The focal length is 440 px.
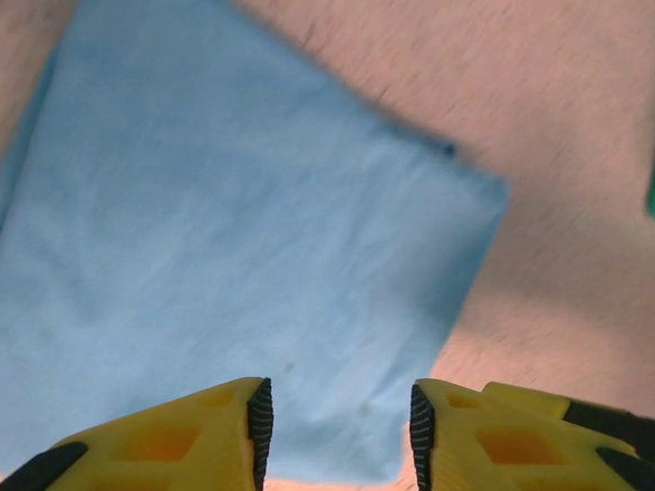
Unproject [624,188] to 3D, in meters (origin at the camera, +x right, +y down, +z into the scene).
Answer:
(0.308, -0.060, 0.442)

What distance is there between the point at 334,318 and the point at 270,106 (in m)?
0.12

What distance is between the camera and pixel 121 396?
19.2 cm

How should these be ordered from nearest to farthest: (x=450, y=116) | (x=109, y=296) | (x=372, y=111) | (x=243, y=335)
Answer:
(x=109, y=296) → (x=243, y=335) → (x=372, y=111) → (x=450, y=116)

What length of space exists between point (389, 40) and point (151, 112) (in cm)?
14.5

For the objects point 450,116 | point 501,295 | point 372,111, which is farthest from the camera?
point 501,295

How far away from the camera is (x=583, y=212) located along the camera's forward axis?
1.312 ft

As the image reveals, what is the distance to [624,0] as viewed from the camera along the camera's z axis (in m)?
0.40

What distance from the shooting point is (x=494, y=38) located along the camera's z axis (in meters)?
0.30

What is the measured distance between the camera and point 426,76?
270 millimetres

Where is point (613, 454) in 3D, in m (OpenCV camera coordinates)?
(0.040, 0.029, 0.060)

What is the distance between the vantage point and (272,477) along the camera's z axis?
9.13 inches

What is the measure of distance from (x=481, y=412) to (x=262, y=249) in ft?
0.53

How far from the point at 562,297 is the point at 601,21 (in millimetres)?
251

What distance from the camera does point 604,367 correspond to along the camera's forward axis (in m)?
0.46

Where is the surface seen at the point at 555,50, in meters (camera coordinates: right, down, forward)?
(0.185, -0.158, 0.344)

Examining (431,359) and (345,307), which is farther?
(431,359)

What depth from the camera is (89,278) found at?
180mm

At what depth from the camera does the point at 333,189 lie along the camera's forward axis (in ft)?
0.76

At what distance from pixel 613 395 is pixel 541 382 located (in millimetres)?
165

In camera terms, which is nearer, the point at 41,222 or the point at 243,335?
the point at 41,222

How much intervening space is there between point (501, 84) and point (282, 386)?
0.26 metres
